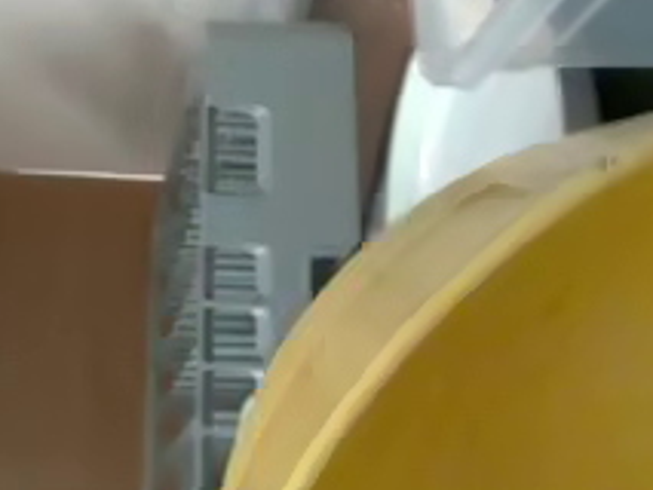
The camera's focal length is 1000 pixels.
Need depth of the surface at (x=562, y=26) from the camera.

172 millimetres

the depth at the surface at (x=90, y=194)?

1213 millimetres

Find the depth of the surface at (x=262, y=362).

621 millimetres

How much greater is the camera distance to the surface at (x=93, y=26) than to the surface at (x=311, y=29)?

181 millimetres

Can you tell how far the surface at (x=41, y=326) is from the camera?

1162 millimetres

At what distance from the camera does the surface at (x=68, y=365) appear?

1156 millimetres

How far apart, point to point, are the surface at (x=68, y=365) and the surface at (x=262, y=362)?

601 millimetres

How far does the surface at (x=311, y=29) sit from the surface at (x=93, y=26)?

270 millimetres

